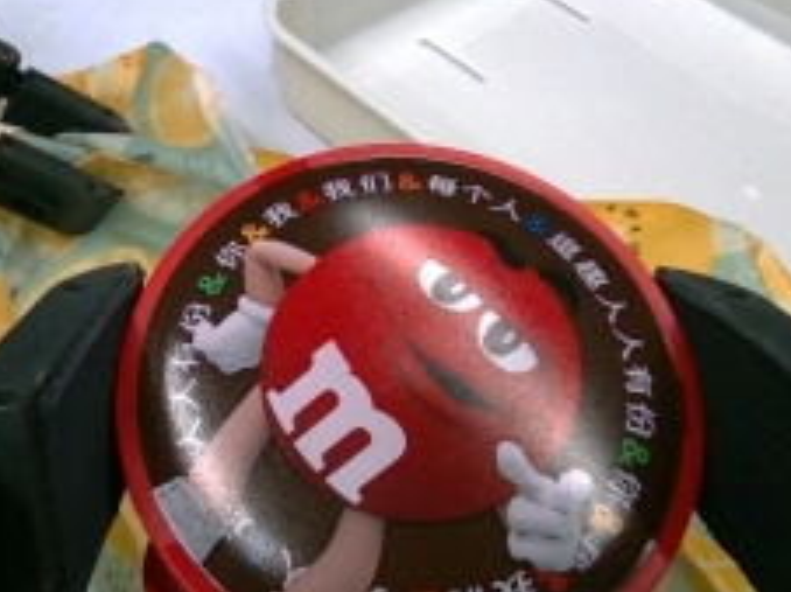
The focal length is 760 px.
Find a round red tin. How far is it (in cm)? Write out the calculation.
Position in the image: (411, 422)
Opposite edges: (120, 422), (694, 422)
Span in pixels = 694 - 120 = 574 px
Physical span ≈ 6.4 cm
Depth = focal length * physical span / span in pixels = 760 * 6.4 / 574 = 8.5 cm
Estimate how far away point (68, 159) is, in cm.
23.5
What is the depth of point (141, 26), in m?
0.321
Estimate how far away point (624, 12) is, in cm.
32.3
